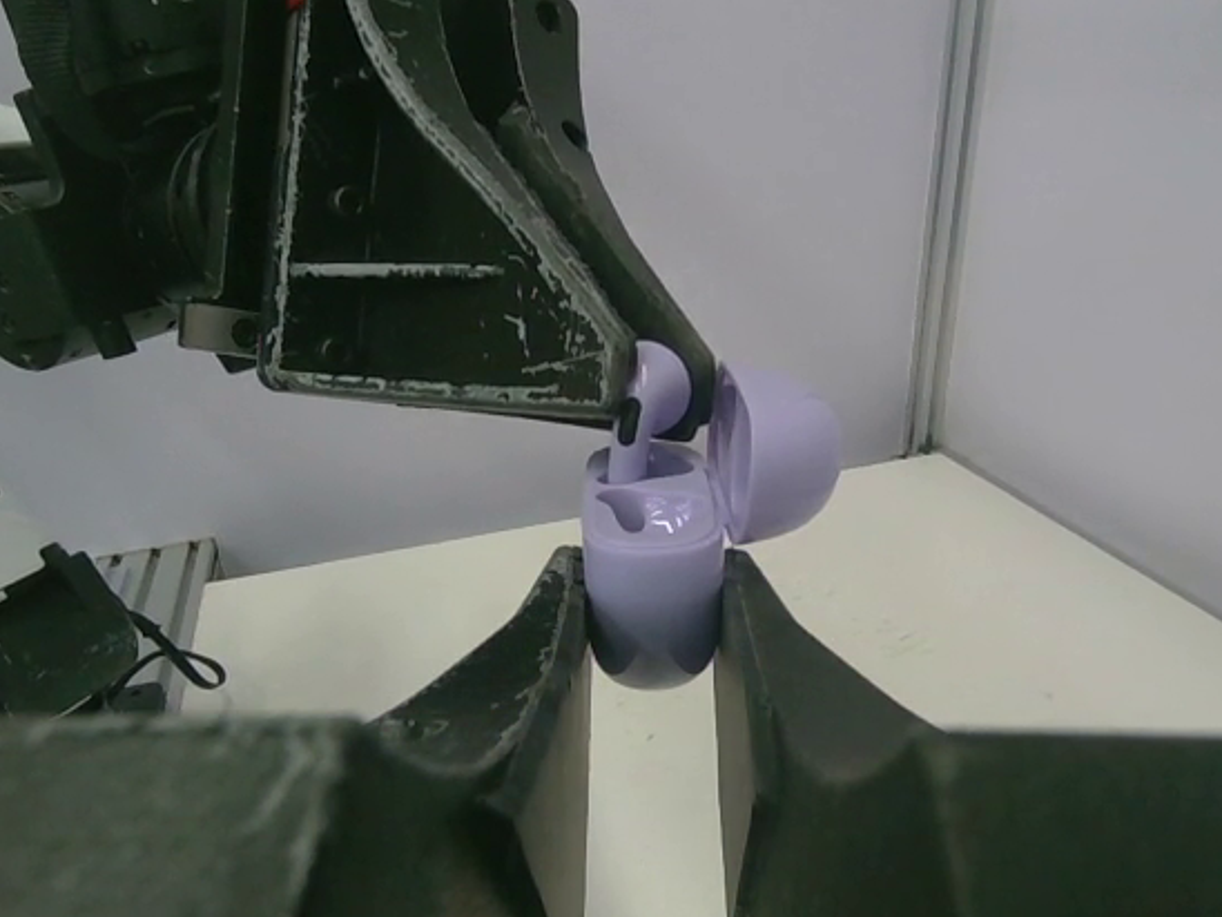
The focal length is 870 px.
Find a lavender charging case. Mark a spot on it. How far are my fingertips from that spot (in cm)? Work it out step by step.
Where the fingertips would meet: pixel (659, 569), depth: about 14.9 cm
Lavender charging case: pixel (667, 505), depth: about 12.4 cm
Forward = object depth - fingertip depth = 12.4 - 14.9 = -2.5 cm
Right of the fingertips: about 0.1 cm
Down from the fingertips: about -1.2 cm
Total distance = sqrt(forward^2 + right^2 + down^2) = sqrt((-2.5)^2 + 0.1^2 + (-1.2)^2) = 2.8 cm
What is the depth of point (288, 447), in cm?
74.5
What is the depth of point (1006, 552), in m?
0.72
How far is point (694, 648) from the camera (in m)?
0.12
